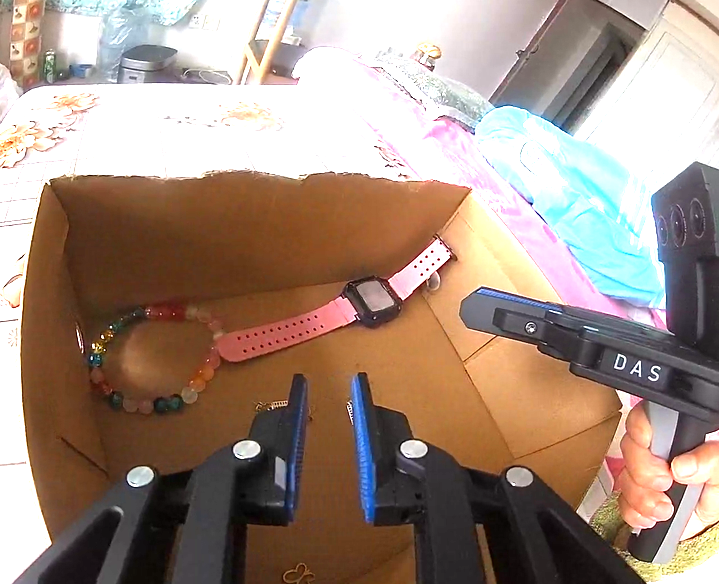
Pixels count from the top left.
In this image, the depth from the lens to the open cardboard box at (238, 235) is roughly 193 mm.
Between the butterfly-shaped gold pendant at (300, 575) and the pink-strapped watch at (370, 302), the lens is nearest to the butterfly-shaped gold pendant.
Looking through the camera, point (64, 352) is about 109 mm away.
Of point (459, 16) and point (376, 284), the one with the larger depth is point (459, 16).
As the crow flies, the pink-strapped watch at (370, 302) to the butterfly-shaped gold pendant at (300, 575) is 206 mm.
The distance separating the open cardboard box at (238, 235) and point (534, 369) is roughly 236 mm.
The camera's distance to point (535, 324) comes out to 141 mm.
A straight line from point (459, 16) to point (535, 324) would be 2647 mm long.
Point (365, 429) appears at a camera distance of 88 mm.
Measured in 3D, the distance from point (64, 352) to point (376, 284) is 237 mm.
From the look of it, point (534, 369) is 245 mm from the camera.
